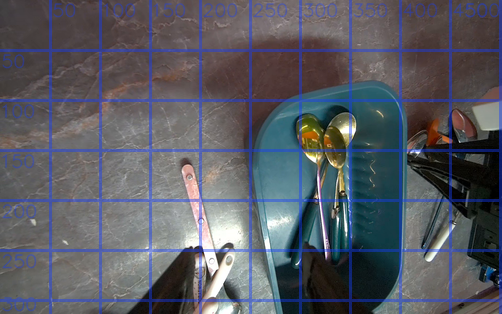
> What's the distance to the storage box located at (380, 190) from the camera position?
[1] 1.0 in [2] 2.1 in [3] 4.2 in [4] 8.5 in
[4]
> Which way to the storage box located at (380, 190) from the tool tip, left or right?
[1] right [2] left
[1]
